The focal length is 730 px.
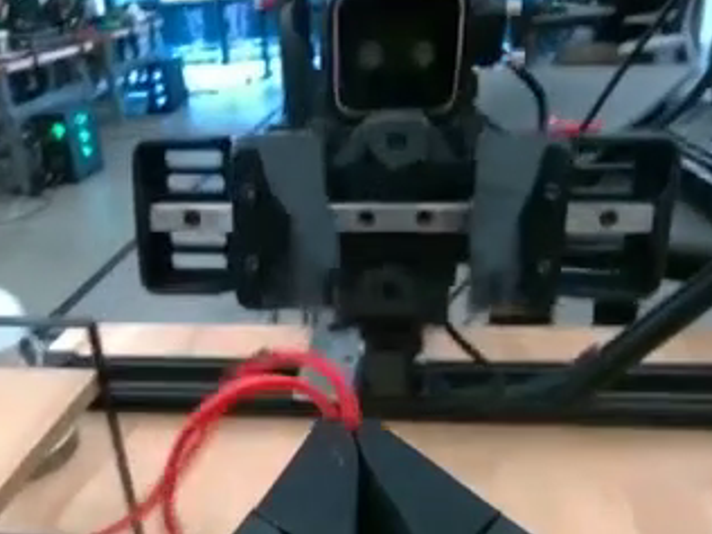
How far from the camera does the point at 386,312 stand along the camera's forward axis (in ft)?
0.890

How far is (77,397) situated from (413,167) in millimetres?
252

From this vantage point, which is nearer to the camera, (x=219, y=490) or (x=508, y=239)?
(x=508, y=239)

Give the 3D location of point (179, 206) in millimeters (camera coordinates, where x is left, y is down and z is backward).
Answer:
(62, -21, -254)

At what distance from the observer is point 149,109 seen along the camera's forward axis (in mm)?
5060

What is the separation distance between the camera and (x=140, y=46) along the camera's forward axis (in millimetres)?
4985

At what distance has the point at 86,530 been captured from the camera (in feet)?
1.648

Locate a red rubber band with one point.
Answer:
(257,386)

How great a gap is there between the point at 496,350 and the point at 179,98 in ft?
15.565

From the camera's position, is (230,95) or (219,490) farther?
(230,95)

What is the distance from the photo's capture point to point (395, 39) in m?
0.255

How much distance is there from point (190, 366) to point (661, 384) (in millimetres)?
419

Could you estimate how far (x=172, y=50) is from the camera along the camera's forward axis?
502.7 cm

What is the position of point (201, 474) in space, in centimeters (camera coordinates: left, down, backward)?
(12.3, 16.5, -56.2)

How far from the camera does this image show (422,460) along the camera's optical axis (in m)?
0.090

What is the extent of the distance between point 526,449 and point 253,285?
0.401m

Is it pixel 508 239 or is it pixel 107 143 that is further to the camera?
pixel 107 143

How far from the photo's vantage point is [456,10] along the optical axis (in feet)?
0.826
